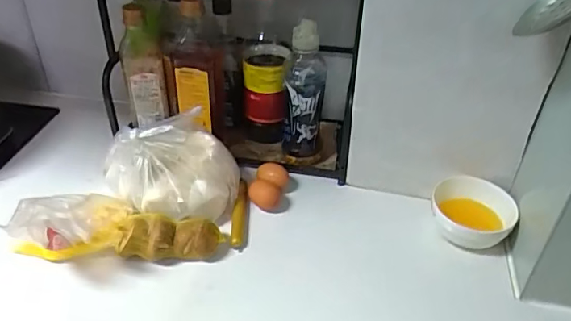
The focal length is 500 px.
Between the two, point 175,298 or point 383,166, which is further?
point 383,166

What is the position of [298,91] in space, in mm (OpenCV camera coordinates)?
(19, -107, 769)

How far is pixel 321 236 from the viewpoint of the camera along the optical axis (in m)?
0.73

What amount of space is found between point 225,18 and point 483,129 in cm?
42.4

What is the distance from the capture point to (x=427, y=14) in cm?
58.9

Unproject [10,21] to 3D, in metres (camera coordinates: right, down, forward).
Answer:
(-0.573, -0.290, 1.029)

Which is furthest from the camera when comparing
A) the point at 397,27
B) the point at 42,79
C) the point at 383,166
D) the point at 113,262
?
the point at 42,79

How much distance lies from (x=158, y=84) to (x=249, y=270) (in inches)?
13.10

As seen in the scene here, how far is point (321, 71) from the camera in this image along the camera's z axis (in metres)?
0.78

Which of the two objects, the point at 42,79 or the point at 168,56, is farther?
the point at 42,79

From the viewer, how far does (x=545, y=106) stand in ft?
2.13

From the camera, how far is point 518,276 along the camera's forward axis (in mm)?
674

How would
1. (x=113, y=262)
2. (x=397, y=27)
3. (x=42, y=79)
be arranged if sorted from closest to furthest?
1. (x=397, y=27)
2. (x=113, y=262)
3. (x=42, y=79)

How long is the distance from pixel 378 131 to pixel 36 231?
0.49 meters

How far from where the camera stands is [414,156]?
2.500 ft

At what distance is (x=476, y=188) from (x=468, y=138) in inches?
2.96

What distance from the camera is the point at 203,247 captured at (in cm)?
66.6

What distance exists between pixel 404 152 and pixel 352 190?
10.3cm

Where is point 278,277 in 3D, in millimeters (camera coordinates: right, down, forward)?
(-9, 160, 681)

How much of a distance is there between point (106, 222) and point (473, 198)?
53.7 centimetres

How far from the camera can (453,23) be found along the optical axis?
0.59 meters

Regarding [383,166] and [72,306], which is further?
[383,166]

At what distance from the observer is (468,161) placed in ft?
2.44
